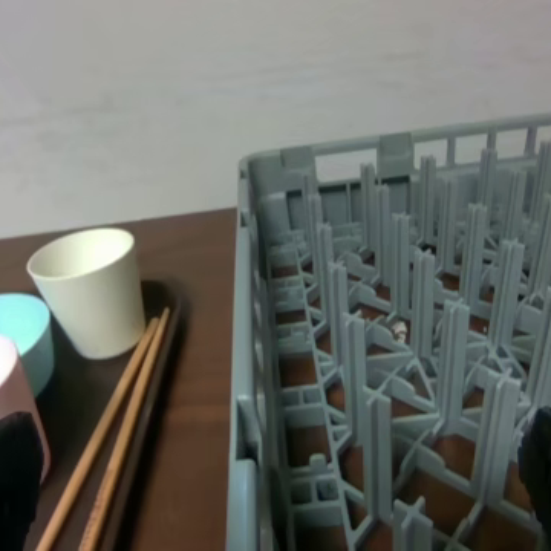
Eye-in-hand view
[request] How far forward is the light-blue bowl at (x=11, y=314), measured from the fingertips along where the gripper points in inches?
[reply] 10.4
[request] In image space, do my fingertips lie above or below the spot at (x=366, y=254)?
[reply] Below.
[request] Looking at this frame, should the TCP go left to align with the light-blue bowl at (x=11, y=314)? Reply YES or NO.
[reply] YES.
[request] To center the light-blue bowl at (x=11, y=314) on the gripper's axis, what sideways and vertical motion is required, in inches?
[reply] left 8.2 / down 4.7
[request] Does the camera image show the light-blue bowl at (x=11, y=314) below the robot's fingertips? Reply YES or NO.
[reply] NO.
